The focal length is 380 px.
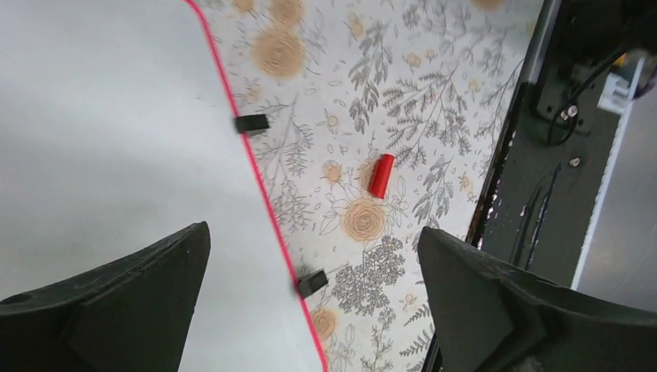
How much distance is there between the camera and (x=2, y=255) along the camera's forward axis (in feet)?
0.522

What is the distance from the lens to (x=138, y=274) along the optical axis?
0.092 m

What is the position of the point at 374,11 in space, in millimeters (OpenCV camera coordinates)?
(43, -165, 360)

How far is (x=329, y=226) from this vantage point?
35.6 cm

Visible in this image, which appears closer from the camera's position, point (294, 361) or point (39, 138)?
point (39, 138)

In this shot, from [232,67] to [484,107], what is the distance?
25.0 centimetres

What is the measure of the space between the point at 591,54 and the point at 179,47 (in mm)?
386

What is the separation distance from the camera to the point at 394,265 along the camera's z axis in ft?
1.218

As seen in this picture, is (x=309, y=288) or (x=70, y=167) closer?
(x=70, y=167)

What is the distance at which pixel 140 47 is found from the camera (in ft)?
0.801

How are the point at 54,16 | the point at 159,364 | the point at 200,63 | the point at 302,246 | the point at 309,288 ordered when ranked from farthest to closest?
the point at 302,246 → the point at 309,288 → the point at 200,63 → the point at 54,16 → the point at 159,364

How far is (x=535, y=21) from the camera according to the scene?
0.397 metres

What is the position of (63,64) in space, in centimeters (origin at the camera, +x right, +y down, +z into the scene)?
(-14.4, -6.6, 20.0)

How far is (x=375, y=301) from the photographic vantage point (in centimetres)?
36.8

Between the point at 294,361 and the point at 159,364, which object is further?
the point at 294,361

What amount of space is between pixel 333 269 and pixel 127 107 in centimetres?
22.3

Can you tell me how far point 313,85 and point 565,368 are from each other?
31.6 centimetres

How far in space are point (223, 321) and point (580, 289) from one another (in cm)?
38.2

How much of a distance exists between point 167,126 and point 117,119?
0.113 ft

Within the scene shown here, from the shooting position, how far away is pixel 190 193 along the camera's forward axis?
9.91 inches

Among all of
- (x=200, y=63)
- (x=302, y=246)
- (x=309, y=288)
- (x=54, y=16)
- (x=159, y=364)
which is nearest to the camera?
(x=159, y=364)

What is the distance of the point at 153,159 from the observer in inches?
9.22

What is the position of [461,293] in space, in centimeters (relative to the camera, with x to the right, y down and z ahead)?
(3.8, 3.1, 10.7)
